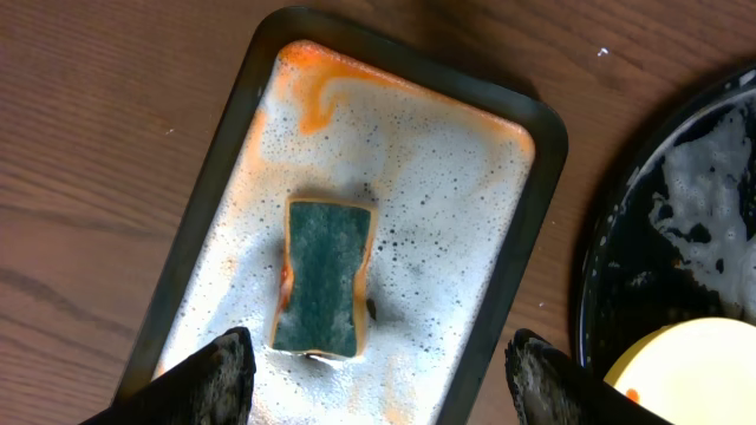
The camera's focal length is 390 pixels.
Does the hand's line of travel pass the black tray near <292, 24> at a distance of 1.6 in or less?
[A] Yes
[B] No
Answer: B
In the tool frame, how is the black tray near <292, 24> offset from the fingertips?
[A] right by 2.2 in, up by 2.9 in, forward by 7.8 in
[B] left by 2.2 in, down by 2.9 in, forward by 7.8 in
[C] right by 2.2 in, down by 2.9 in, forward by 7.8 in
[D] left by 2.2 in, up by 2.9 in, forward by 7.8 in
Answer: D
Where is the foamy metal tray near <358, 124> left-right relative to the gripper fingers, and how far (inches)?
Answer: Left by 0.5 in
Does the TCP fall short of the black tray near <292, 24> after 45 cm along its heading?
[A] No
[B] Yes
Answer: A
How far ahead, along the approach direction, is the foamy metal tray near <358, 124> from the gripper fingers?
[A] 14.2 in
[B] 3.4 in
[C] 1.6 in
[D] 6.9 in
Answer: D
